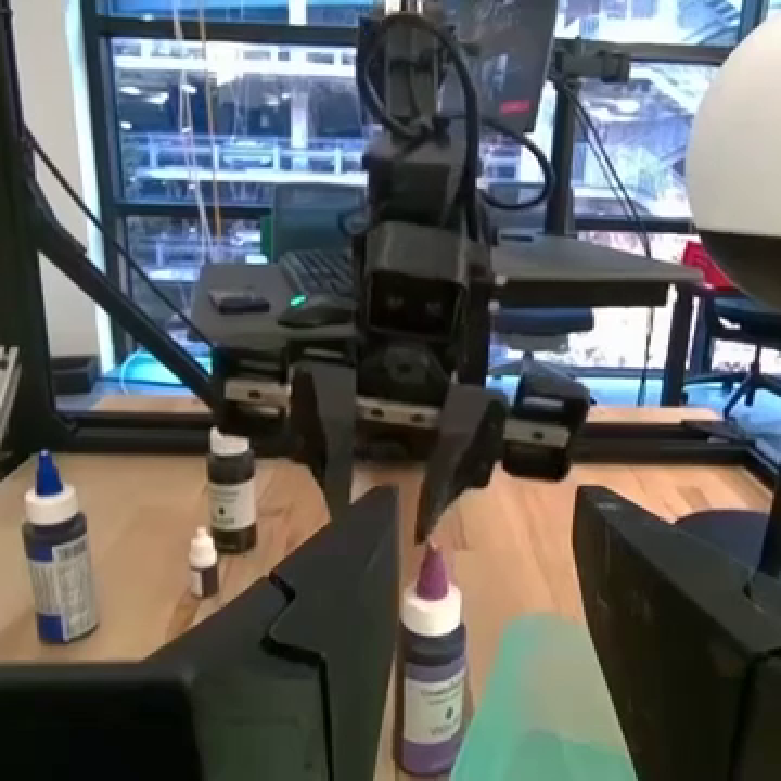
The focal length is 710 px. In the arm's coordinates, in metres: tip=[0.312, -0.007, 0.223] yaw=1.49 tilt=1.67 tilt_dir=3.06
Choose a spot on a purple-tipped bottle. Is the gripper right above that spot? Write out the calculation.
Purple-tipped bottle: pixel (430, 662)
Spot straight below the gripper: below the picture
Gap right in the picture ~ -0.005 m
Gap up in the picture ~ 0.176 m
Picture right, in the arm's axes = (cos(yaw), sin(yaw)) = (cos(1.49), sin(1.49)) = (0.081, 0.997)
Picture up, in the arm's axes = (-sin(yaw), cos(yaw)) = (-0.997, 0.081)
Move = gap right * picture right + gap up * picture up = -0.005 * (0.081, 0.997) + 0.176 * (-0.997, 0.081) = (-0.176, 0.009) m
Goal = tip + move = (0.312, -0.007) + (-0.176, 0.009) = (0.136, 0.002) m
Distance to move = sqrt((-0.176)**2 + 0.009**2) = 0.176 m
Lined up (within 0.02 m)? 0.176 >= 0.02, so no
